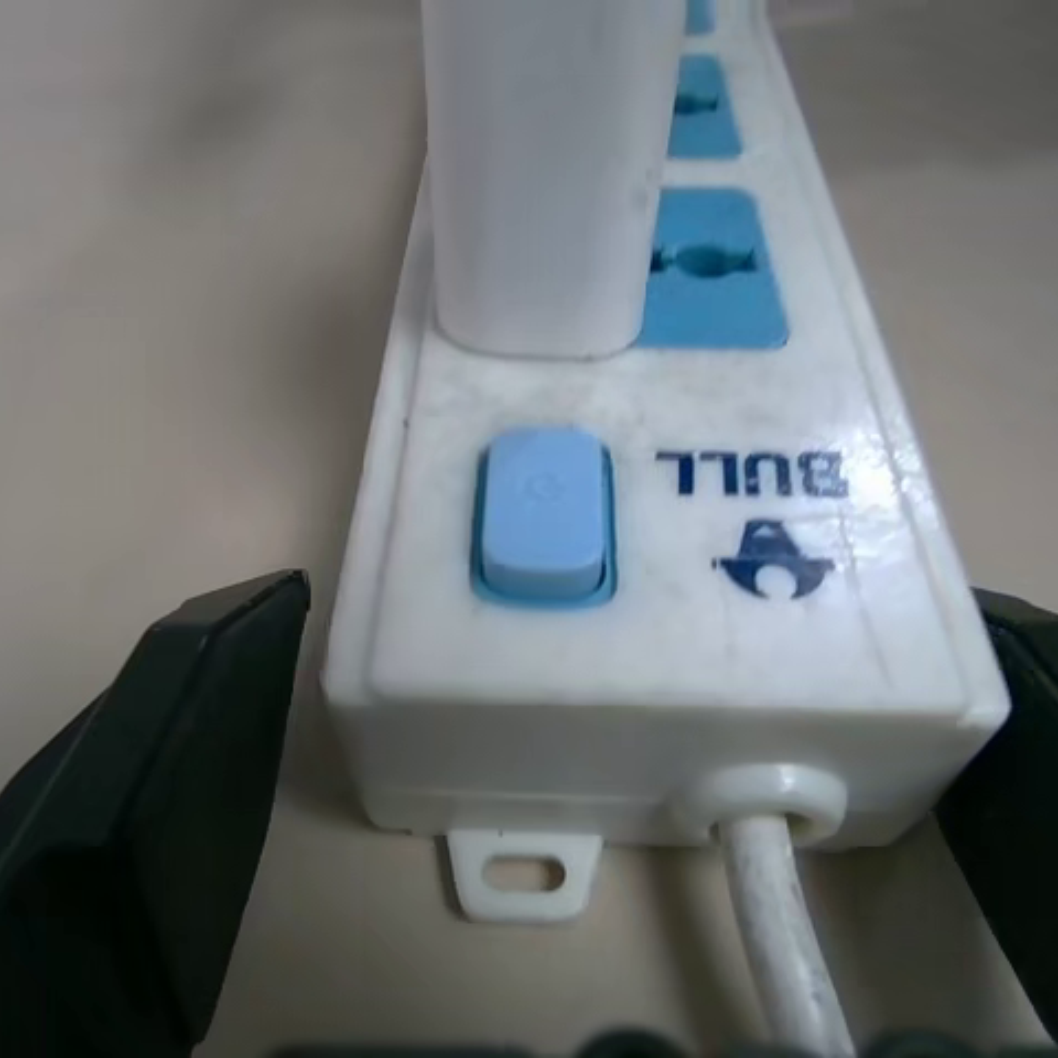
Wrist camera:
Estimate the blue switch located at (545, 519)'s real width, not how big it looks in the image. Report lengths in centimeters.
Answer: 1.3 cm
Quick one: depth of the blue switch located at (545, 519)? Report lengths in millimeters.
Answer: 79 mm
